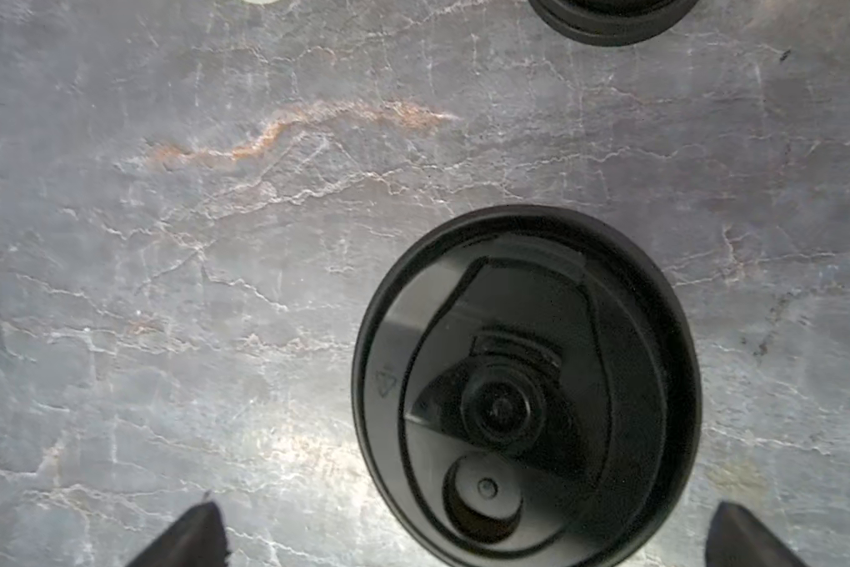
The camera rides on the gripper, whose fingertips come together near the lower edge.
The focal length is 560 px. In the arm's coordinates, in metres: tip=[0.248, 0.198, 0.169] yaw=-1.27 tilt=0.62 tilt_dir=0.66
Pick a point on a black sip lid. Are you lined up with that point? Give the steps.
Black sip lid: at (524, 398)
Where the gripper would land, going straight down: (497, 468)
Offset right in the picture ≈ 0.007 m
Offset up in the picture ≈ 0.016 m
Picture right, in the arm's axes = (cos(yaw), sin(yaw)) = (cos(-1.27), sin(-1.27)) = (0.296, -0.955)
Picture up, in the arm's axes = (-sin(yaw), cos(yaw)) = (0.955, 0.296)
Move = offset right · picture right + offset up · picture up = 0.007 · (0.296, -0.955) + 0.016 · (0.955, 0.296) = (0.017, -0.002) m
New position = tip + move = (0.248, 0.198) + (0.017, -0.002) = (0.265, 0.196) m
Distance to move = √(0.017² + (-0.002)²) = 0.017 m
Lined up (within 0.02 m)? 0.017 < 0.02, so yes
